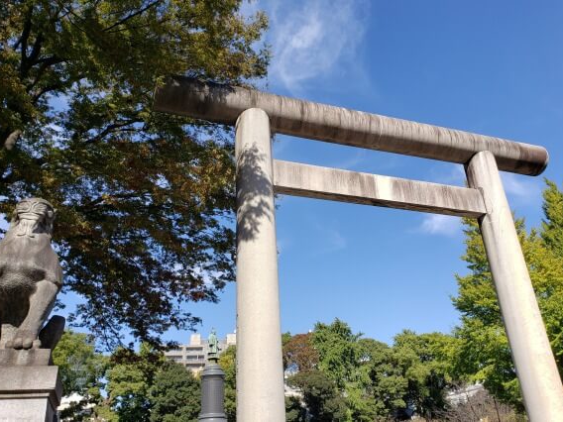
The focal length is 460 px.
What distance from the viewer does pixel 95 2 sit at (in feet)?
23.6

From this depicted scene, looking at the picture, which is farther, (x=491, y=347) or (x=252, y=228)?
(x=491, y=347)

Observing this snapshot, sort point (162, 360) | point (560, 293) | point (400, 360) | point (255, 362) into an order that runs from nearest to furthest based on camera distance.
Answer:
point (255, 362) < point (162, 360) < point (560, 293) < point (400, 360)

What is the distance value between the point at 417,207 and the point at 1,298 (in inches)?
202

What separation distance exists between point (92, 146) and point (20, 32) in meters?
2.28

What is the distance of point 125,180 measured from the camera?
8021mm

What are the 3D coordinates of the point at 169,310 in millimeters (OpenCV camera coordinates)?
(-2514, 2248, 10376)

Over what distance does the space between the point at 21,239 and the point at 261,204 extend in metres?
2.46

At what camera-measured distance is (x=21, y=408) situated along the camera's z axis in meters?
3.58

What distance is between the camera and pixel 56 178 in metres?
7.35

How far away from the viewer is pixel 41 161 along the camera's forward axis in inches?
310

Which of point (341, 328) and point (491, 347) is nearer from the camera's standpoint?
point (491, 347)

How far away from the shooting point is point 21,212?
419cm

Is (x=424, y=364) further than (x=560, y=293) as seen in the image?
Yes

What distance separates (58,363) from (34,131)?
74.3 feet

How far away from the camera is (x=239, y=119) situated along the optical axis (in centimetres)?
610

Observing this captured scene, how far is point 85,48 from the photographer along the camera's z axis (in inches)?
260

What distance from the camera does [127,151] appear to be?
8.28 metres

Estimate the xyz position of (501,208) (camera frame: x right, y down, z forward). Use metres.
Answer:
(3.27, -0.04, 6.72)

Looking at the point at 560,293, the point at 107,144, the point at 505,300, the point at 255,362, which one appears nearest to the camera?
the point at 255,362

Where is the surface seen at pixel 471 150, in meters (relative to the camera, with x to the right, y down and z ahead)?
(3.00, -0.96, 7.14)

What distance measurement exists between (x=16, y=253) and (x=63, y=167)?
416cm

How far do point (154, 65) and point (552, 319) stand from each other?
1705 centimetres
